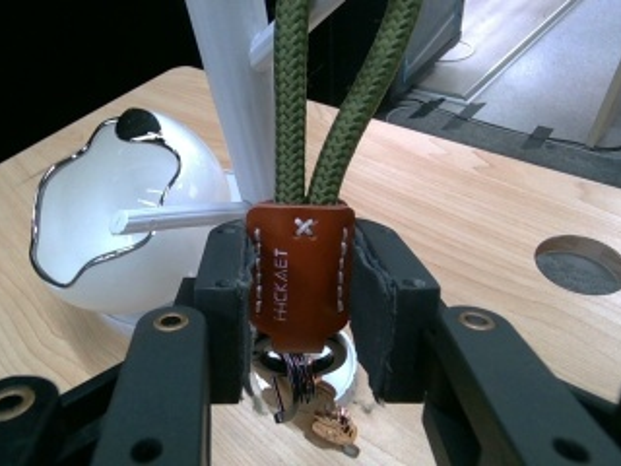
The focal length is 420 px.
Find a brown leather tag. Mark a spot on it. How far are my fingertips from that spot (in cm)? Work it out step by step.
Where the fingertips would meet: at (298, 257), depth ≈ 11.2 cm
Brown leather tag: at (301, 235), depth ≈ 8.8 cm
Ahead = object depth - fingertip depth = 8.8 - 11.2 = -2.4 cm
Right of the fingertips ≈ -0.1 cm
Down from the fingertips ≈ -0.6 cm
Total distance = √(ahead² + right² + down²) = √((-2.4)² + (-0.1)² + (-0.6)²) = 2.5 cm
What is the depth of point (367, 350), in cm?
8.5
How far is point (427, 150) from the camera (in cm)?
37.1
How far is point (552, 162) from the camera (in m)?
1.26
